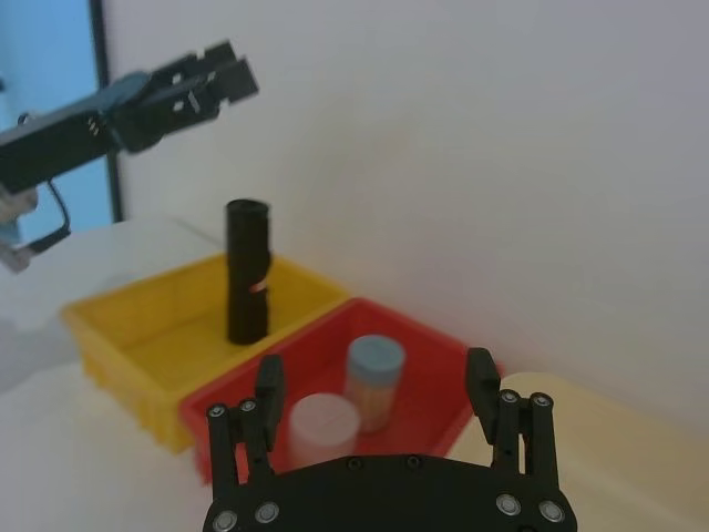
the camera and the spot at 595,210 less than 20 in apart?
Yes
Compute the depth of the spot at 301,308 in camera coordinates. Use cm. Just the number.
53.6
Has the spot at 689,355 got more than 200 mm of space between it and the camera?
Yes
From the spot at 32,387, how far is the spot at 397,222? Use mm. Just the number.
401
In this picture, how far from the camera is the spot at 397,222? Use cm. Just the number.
50.6
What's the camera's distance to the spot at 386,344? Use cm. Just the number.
40.0
